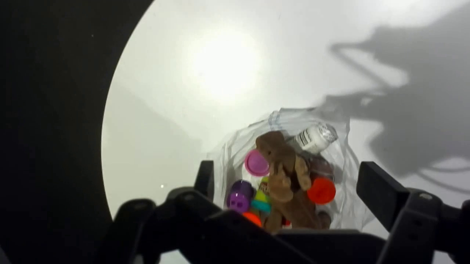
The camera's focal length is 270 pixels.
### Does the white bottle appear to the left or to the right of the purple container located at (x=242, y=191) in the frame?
right

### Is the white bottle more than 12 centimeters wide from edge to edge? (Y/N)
N

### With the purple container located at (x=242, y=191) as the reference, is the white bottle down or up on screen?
up

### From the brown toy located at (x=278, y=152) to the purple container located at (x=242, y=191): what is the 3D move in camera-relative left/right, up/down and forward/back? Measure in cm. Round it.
6 centimeters left, 8 centimeters down, 6 centimeters forward

